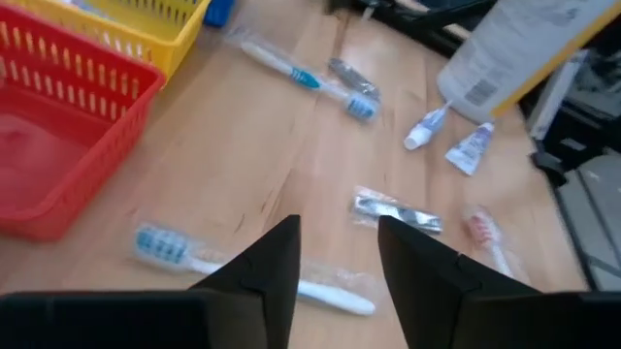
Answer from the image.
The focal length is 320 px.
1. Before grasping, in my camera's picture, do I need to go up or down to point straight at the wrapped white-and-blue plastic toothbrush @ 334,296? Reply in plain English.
From the wrist cam's viewpoint, getting the tool on the wrapped white-and-blue plastic toothbrush @ 334,296 means going down.
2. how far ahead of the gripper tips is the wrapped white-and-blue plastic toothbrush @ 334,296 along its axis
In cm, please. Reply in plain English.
Looking down the gripper's axis, the fingertips are behind the wrapped white-and-blue plastic toothbrush @ 334,296 by 7.2 centimeters.
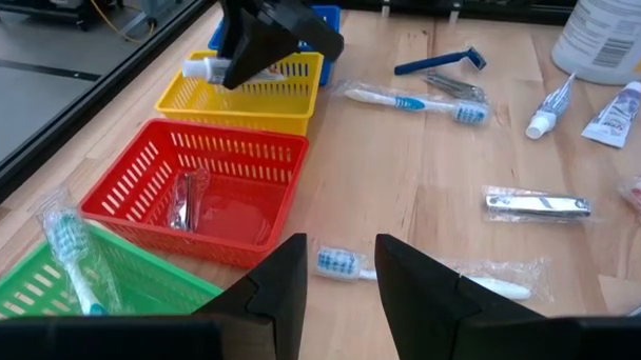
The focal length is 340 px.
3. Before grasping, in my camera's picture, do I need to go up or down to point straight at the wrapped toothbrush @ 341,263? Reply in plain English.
From the wrist cam's viewpoint, getting the tool on the wrapped toothbrush @ 341,263 means going down.
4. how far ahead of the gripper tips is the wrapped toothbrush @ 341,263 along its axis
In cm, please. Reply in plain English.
Looking down the gripper's axis, the fingertips are behind the wrapped toothbrush @ 341,263 by 12.7 centimeters.
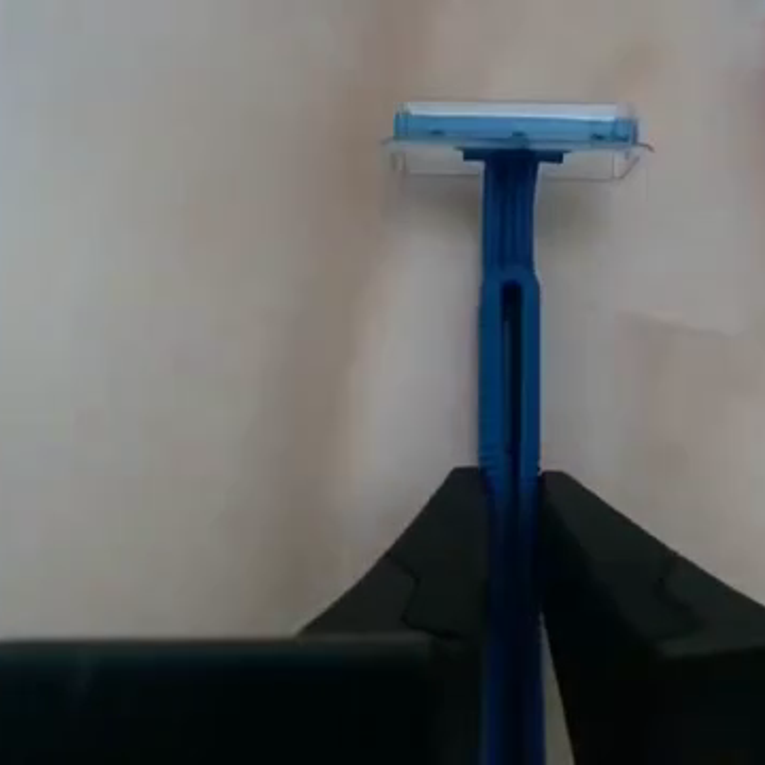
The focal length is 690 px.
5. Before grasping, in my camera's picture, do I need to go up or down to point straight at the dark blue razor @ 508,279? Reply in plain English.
From the wrist cam's viewpoint, getting the tool on the dark blue razor @ 508,279 means going up.
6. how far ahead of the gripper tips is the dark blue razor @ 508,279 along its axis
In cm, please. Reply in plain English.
Looking down the gripper's axis, the fingertips are behind the dark blue razor @ 508,279 by 0.8 centimeters.
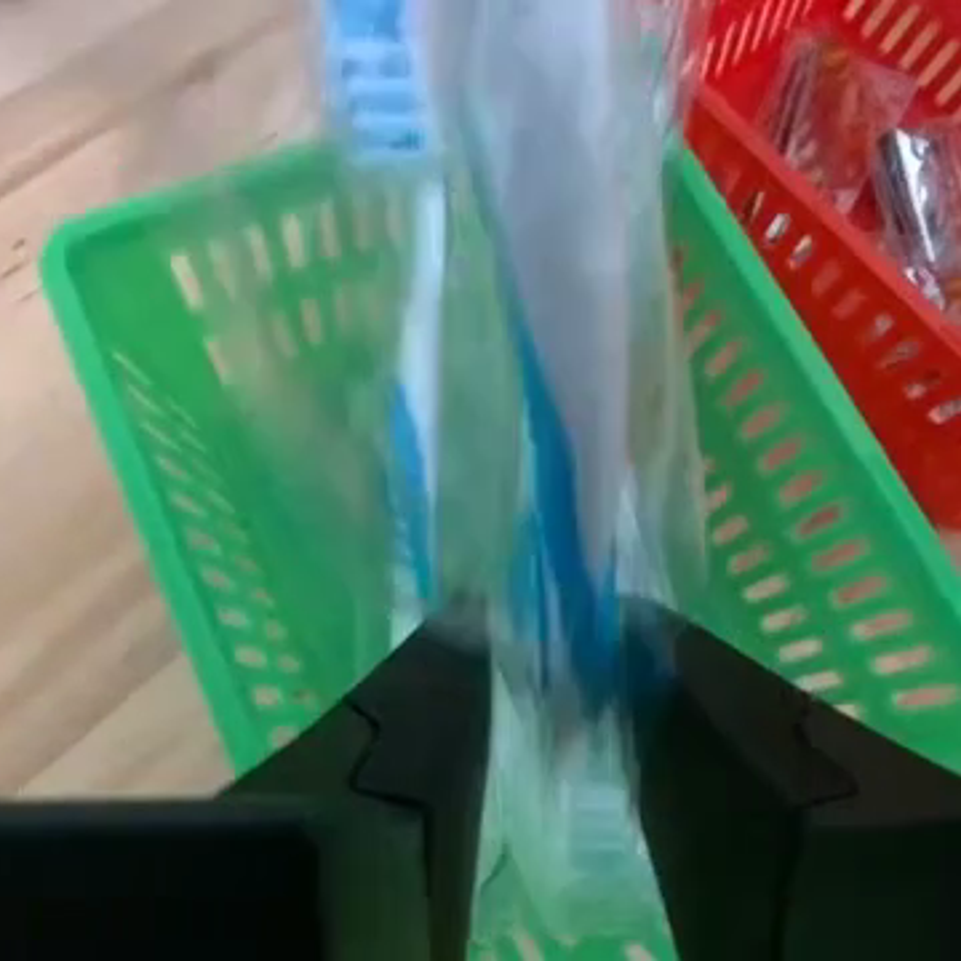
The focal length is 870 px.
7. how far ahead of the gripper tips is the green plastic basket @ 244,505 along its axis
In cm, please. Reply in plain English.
Looking down the gripper's axis, the fingertips are behind the green plastic basket @ 244,505 by 6.5 centimeters.
